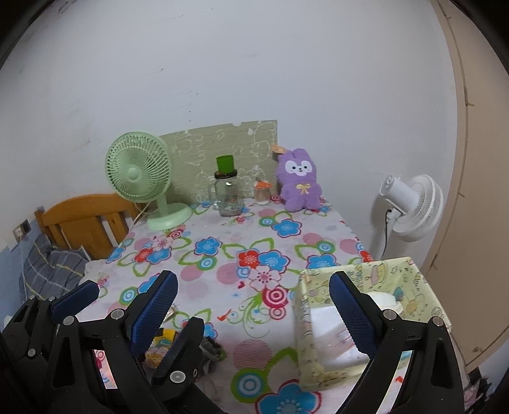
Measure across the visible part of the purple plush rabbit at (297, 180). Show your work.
Physical size ≈ 11.7 cm
Edges: (281, 184), (316, 177)
Size in pixels = √((316 − 281)² + (184 − 177)²) = 36 px
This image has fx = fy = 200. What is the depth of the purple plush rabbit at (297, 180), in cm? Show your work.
Distance = focal length × physical size / size in pixels = 200 × 11.7 / 36 = 65.0 cm
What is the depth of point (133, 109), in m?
0.55
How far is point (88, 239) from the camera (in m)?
0.77
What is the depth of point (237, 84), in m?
0.55
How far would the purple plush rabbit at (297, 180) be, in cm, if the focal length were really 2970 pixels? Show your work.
Distance = focal length × physical size / size in pixels = 2970 × 11.7 / 36 = 965.2 cm
